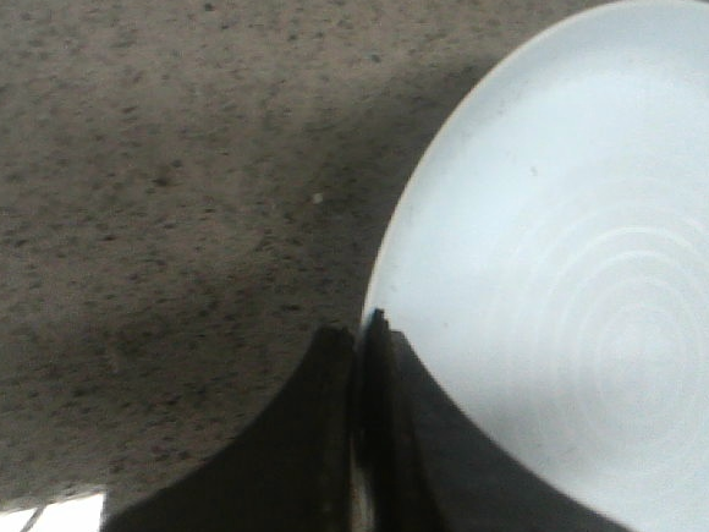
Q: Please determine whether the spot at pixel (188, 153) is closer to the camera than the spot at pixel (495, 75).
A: no
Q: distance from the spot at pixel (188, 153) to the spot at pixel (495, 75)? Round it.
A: 10cm
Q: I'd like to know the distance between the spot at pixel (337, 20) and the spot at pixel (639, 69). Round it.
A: 11cm
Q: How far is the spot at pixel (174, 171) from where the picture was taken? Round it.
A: 20cm
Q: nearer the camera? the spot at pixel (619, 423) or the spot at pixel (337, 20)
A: the spot at pixel (619, 423)
